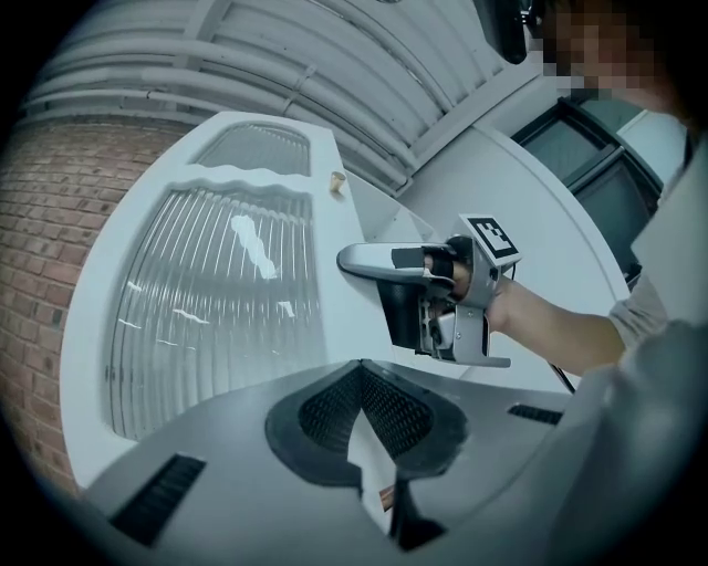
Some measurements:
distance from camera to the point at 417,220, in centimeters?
Around 71.7 centimeters.
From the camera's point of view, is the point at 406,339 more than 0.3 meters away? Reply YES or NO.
NO
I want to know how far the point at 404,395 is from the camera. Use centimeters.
Somewhere near 6.8 centimeters.
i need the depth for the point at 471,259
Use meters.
Approximately 0.131 meters.
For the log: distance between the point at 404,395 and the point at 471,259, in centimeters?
Straight line: 12.6 centimeters.
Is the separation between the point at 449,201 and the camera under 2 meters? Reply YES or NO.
YES
